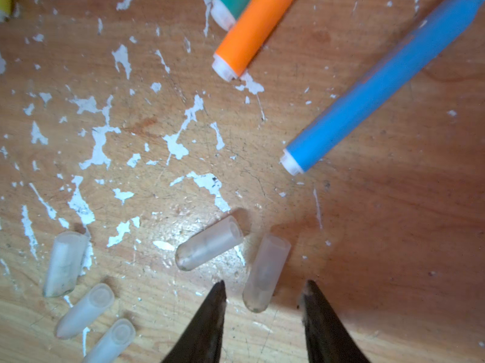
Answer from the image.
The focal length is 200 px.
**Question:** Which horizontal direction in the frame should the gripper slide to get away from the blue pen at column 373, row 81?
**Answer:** left

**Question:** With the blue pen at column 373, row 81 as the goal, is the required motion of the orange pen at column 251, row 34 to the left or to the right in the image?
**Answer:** right

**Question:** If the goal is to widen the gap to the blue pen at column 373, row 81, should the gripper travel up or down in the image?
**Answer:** down

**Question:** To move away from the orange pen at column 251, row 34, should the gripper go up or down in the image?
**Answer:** down

